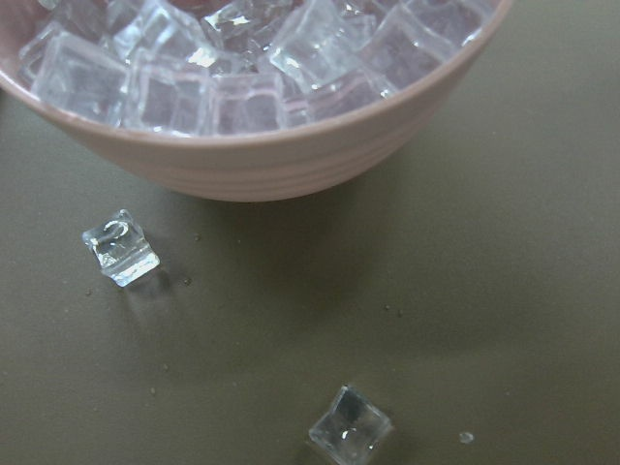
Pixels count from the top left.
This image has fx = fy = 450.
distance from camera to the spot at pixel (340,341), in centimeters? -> approx. 18.9 cm
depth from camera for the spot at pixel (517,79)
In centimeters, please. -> approx. 24.5 cm
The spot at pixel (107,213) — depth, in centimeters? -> approx. 21.7 cm
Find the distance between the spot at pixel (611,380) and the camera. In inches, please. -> approx. 7.1 in
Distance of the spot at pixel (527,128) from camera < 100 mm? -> no
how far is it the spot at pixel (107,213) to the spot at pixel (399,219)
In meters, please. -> approx. 0.140 m
